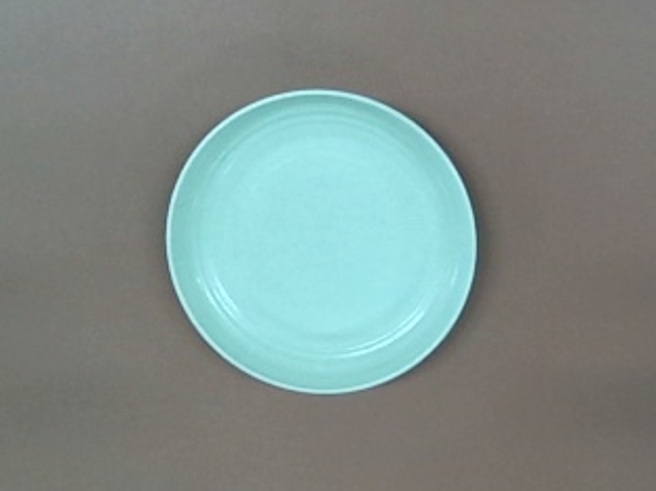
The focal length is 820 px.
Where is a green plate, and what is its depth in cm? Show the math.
Position in the image: (319, 215)
Edge pixels: (167, 242), (475, 242)
Apparent span = 475 - 167 = 308 px
Physical span ≈ 19.9 cm
Distance from the camera = focal length · physical span / apparent span = 820 · 19.9 / 308 = 53.0 cm
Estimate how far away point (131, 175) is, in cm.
54.3
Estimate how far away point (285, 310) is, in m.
0.55
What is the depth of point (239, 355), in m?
0.55
